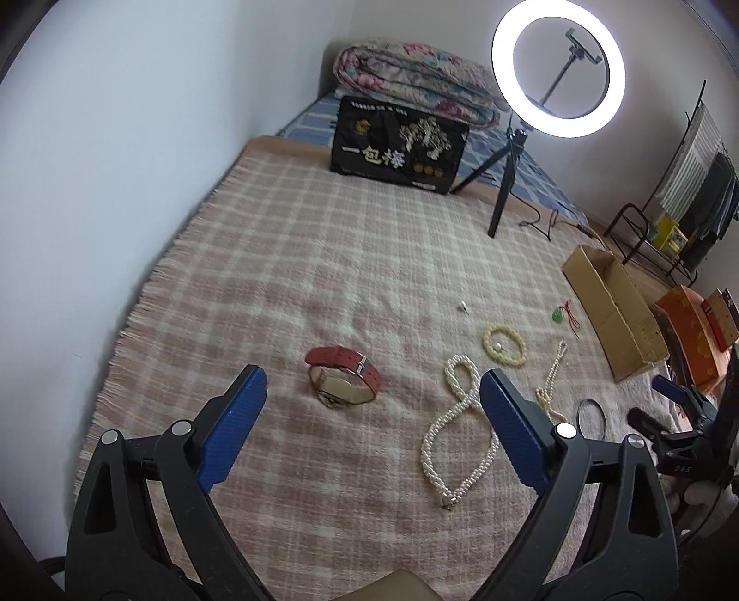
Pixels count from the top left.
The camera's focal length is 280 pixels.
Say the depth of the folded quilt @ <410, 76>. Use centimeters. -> 86.5
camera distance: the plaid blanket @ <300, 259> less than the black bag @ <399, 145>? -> Yep
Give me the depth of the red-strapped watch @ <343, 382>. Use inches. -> 8.5
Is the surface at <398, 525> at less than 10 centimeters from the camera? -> Nope
